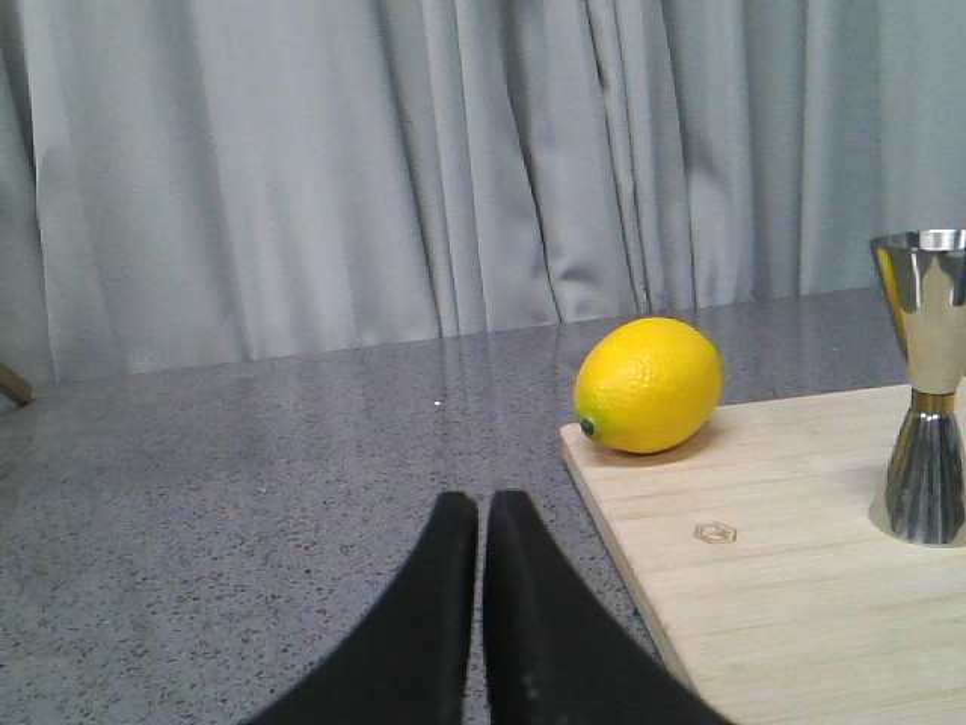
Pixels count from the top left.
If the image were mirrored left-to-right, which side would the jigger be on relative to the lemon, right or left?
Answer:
left
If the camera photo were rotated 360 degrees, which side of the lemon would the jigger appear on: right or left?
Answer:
right
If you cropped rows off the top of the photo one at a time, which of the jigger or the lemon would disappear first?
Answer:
the lemon
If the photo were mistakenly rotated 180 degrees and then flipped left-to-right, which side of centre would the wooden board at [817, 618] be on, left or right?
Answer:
right
